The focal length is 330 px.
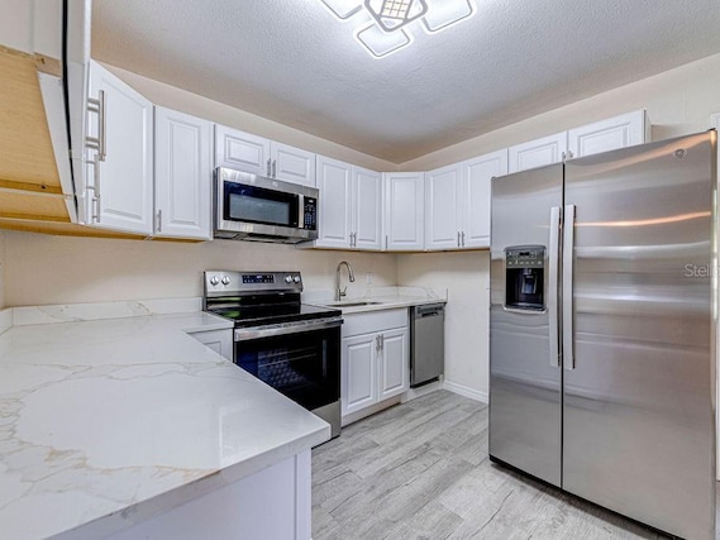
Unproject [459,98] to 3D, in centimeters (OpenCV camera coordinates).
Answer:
(72, -125, 242)

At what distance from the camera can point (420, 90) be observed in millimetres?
2309

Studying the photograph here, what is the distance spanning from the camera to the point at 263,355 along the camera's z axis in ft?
6.55

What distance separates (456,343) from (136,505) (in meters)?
3.15

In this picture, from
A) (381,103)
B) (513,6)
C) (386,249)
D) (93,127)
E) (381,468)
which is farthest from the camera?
(386,249)

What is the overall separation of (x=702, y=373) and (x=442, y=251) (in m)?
1.96

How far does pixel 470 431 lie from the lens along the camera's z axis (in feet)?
8.15

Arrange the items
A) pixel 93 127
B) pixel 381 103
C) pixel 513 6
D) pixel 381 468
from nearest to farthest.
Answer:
1. pixel 93 127
2. pixel 513 6
3. pixel 381 468
4. pixel 381 103

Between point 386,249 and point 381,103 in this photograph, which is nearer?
point 381,103

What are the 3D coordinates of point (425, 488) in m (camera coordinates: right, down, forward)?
(0.36, 1.21, 1.84)

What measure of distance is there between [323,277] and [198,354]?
1.98 meters

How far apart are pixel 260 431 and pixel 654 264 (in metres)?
1.77

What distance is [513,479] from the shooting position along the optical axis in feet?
6.33

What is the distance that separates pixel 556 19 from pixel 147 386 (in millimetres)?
2327

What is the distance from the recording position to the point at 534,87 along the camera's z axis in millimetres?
2301

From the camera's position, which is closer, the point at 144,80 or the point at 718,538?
the point at 718,538

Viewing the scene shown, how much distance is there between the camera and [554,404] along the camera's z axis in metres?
1.77

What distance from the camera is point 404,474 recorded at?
196cm

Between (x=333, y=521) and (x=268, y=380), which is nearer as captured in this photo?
(x=333, y=521)

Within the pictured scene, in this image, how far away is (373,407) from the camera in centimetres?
277

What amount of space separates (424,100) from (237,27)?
4.37ft

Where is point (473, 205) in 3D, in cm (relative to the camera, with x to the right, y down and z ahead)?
(95, -54, 279)

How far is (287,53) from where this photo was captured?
1.92m
